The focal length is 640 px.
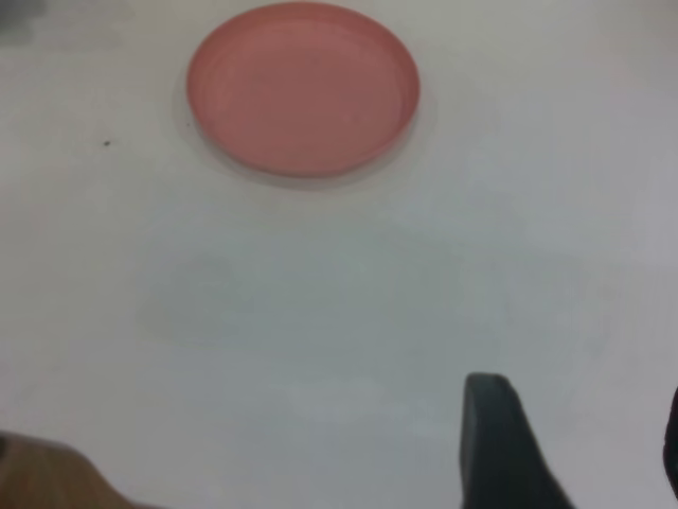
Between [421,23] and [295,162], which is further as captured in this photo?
[421,23]

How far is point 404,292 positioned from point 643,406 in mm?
179

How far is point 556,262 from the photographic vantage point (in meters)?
0.498

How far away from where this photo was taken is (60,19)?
2.026 feet

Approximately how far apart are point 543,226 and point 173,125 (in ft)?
1.051

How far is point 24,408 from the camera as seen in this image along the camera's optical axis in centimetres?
42.7

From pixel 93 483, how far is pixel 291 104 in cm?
33.8

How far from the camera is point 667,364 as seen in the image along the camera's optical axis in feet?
1.504

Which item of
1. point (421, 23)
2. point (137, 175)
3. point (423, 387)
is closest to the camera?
point (423, 387)

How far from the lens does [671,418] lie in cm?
43.9

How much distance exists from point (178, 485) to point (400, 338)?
177 millimetres

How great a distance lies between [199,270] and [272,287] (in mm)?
57

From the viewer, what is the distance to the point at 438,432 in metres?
0.428

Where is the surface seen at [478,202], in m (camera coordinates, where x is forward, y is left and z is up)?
(0.526, -0.118, 0.047)

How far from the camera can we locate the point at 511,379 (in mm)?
448

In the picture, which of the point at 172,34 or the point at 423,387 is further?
the point at 172,34

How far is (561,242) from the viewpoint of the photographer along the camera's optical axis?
0.508 metres

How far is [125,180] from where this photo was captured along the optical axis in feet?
1.722

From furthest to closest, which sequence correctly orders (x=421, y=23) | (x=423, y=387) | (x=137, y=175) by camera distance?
(x=421, y=23) → (x=137, y=175) → (x=423, y=387)

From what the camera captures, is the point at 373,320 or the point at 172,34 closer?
the point at 373,320

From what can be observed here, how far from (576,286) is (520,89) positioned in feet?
0.673

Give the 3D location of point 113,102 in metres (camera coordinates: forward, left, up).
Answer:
(0.567, 0.191, 0.138)

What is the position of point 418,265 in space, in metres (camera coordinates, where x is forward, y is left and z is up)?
(0.493, -0.066, -0.004)
